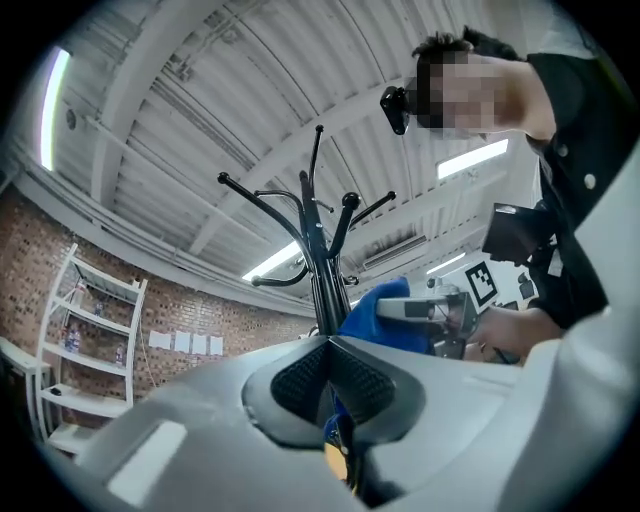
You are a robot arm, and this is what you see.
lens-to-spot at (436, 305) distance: 0.18 m
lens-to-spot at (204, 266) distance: 2.00 m
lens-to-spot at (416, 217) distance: 2.23 m
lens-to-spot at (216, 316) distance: 2.20 m
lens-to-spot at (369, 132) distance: 1.33 m
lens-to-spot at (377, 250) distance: 3.23 m
